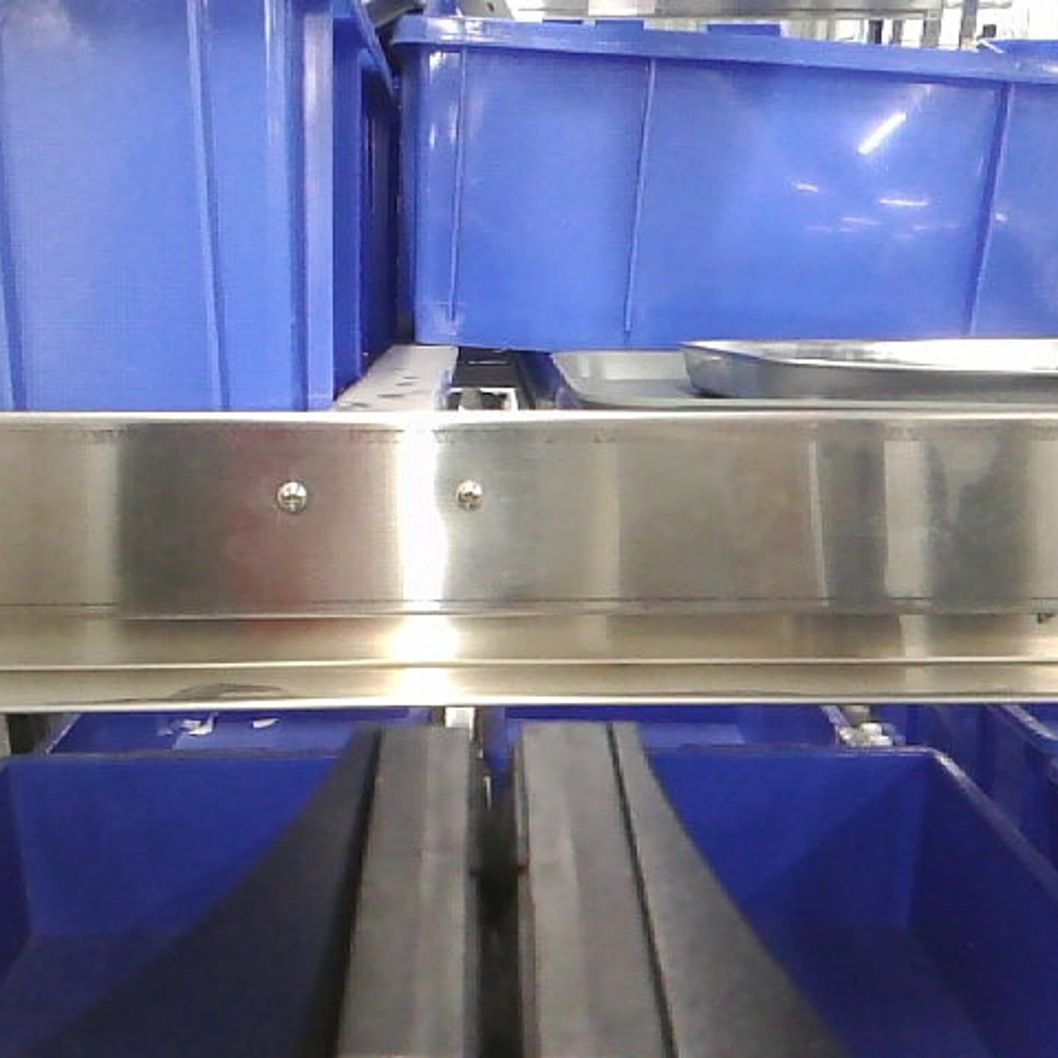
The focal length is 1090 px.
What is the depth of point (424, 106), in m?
0.575
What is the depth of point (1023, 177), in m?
0.602
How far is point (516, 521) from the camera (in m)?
0.347
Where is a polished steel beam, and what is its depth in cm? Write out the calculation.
Pixel: (677, 519)
Edges: (499, 414), (500, 698)
Span in the image = √((500 - 499)² + (698 - 414)²) = 284 px
Actual span ≈ 9.3 cm
Depth = focal length × actual span / span in the image = 1090 × 9.3 / 284 = 35.7 cm
